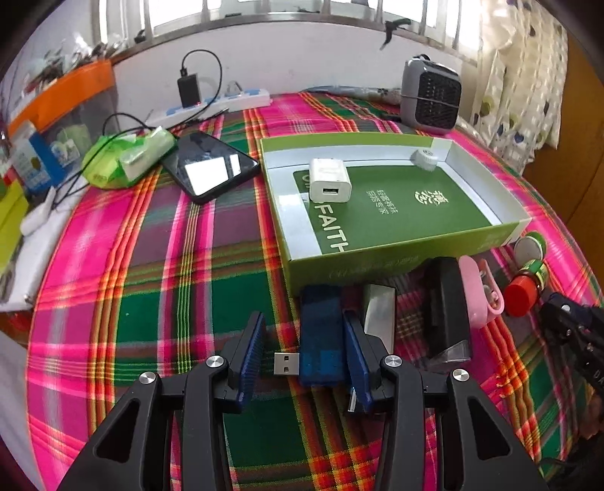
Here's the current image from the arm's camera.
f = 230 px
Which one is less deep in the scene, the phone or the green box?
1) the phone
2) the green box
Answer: 2
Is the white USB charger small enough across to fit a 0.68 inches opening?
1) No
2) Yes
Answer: 1
